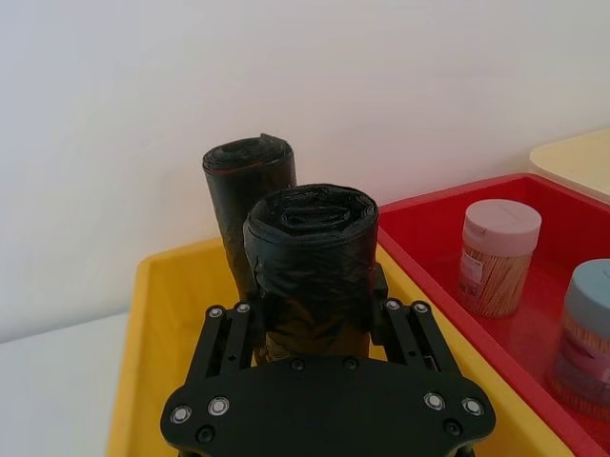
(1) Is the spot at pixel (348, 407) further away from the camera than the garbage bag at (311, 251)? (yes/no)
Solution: No.
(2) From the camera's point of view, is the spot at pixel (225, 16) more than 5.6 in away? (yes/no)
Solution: Yes.
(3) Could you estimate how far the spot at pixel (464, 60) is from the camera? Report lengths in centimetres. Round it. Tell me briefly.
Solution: Seen from the camera, the spot at pixel (464, 60) lies at a depth of 34 cm.
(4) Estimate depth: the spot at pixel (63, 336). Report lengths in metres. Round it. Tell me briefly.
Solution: The distance from the camera to the spot at pixel (63, 336) is 0.35 m.
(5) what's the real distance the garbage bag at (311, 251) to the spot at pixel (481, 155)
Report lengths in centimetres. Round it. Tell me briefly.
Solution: Going straight from the garbage bag at (311, 251) to the spot at pixel (481, 155) covers 33 cm.
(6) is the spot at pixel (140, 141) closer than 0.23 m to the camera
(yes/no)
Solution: No.
